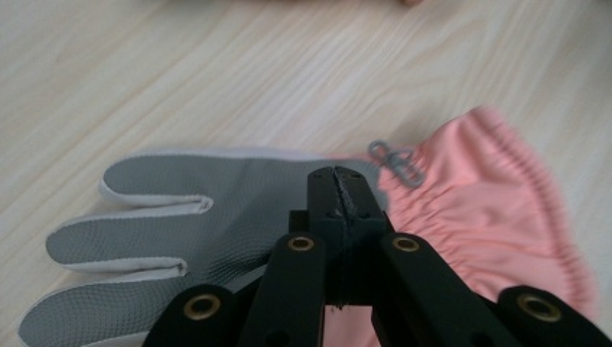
Could you estimate how far the point at (x=111, y=220) is from the camera? Tell me briefly. Around 14.2cm.
At what distance from the camera does the small grey clip @ (x=394, y=164) appear? Tell me briefly. The depth is 16.8cm.
Depth estimate for the point at (x=201, y=112), please. Tell me briefly. It's 17.7cm away.
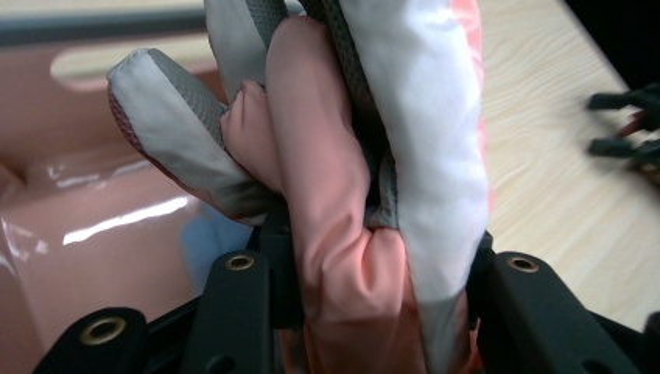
Could you estimate how far the point at (x=156, y=97) is from the camera? Tell me briefly. Around 8.1cm.
At what distance from the camera does the bunched fabric @ (x=366, y=232) appear? Tell me briefly. The depth is 7.3cm.
Depth estimate for the point at (x=438, y=150), please. Tell me briefly. It's 6.4cm away.
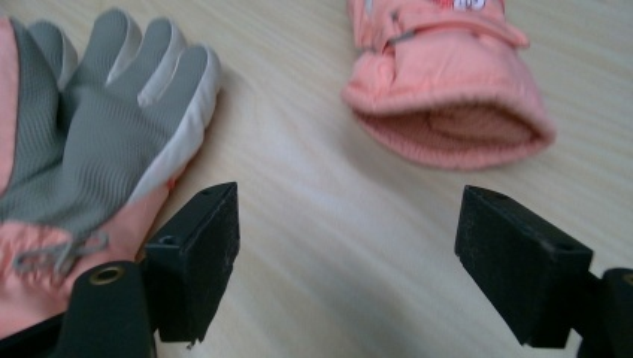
Could you estimate how far the grey palm @ (x=82, y=142) is from the camera? Tell me briefly. Around 13.8cm.
At what distance from the camera does the point at (x=60, y=134) appear? Tell me briefly. The depth is 14.2cm.
Depth estimate for the point at (x=109, y=211), please. Tell me briefly. It's 13.3cm away.
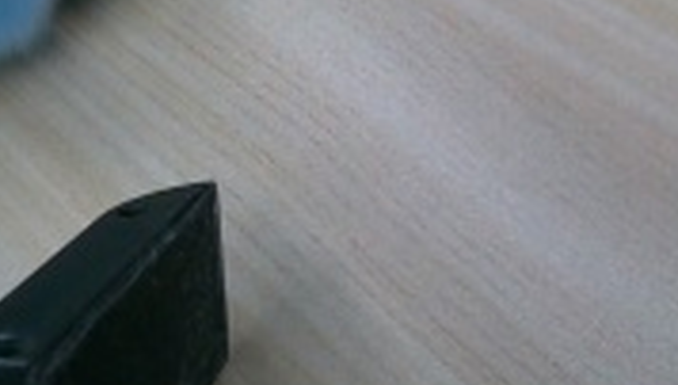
Could you estimate how far the point at (x=158, y=112) is from the camera? Tell me briefly. Around 12.6cm.
At what distance from the camera does the point at (x=554, y=139) appear? Tell me briefly. The depth is 11.5cm.
Depth estimate for the point at (x=123, y=127), please. Tell me briefly. It's 12.6cm away.
